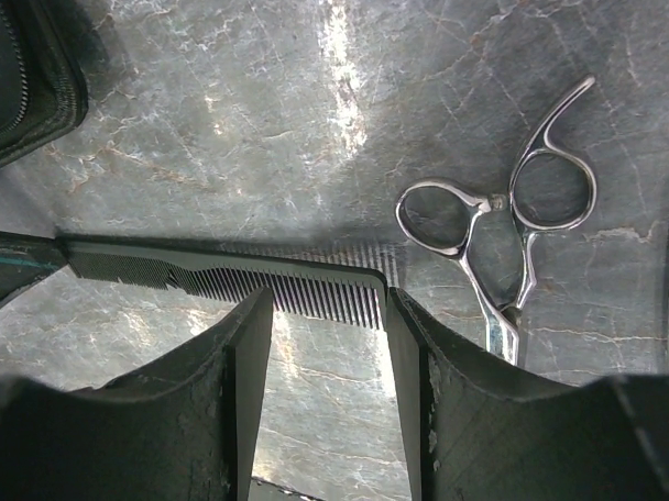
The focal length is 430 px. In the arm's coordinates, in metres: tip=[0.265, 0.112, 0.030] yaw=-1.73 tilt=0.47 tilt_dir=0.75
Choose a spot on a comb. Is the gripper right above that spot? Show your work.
Comb: at (338, 292)
Spot straight below the gripper: (346, 270)
Error right in the picture ≈ -0.003 m
Error up in the picture ≈ -0.013 m
Picture right, in the arm's axes = (cos(yaw), sin(yaw)) = (cos(-1.73), sin(-1.73)) = (-0.159, -0.987)
Picture up, in the arm's axes = (-sin(yaw), cos(yaw)) = (0.987, -0.159)
Move = error right * picture right + error up * picture up = -0.003 * (-0.159, -0.987) + (-0.013) * (0.987, -0.159) = (-0.012, 0.005) m
Goal = tip + move = (0.265, 0.112) + (-0.012, 0.005) = (0.253, 0.117) m
Distance to move = sqrt((-0.012)^2 + 0.005^2) = 0.013 m
Lined up (within 0.02 m)? 0.013 < 0.02, so yes
